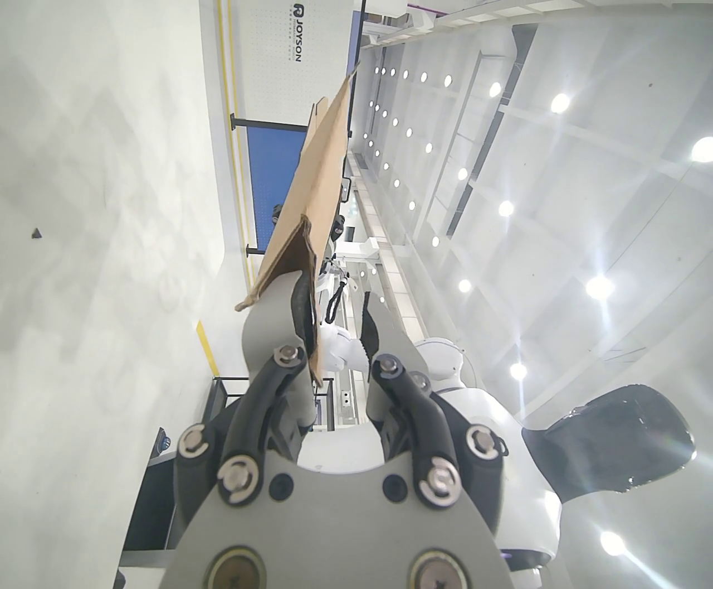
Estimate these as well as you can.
The spot at x=483, y=257 appears at a camera distance of 5.0 m.
The distance between the camera and the spot at x=606, y=92 comes out to 3.0 m.
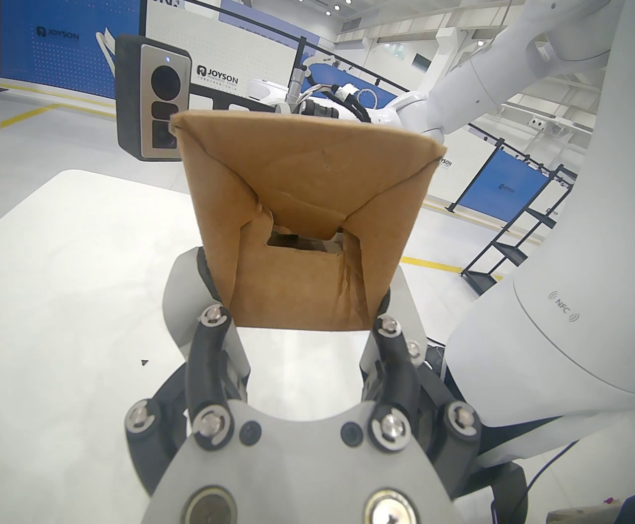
The spot at x=407, y=273 appears at a camera distance of 1.9 m.
The distance between the camera and the spot at x=548, y=414 comes out to 0.3 m.
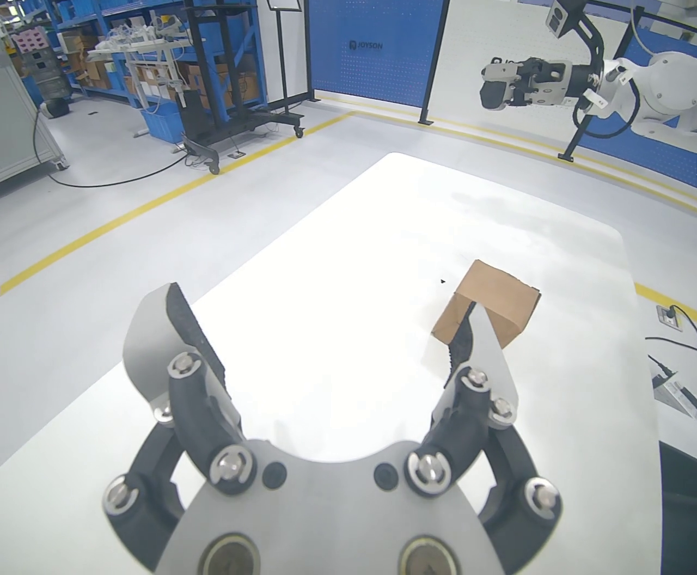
The spot at x=340, y=377 appears at a camera distance of 0.3 m.
The distance between the camera and the spot at x=355, y=434 comes out to 0.3 m.
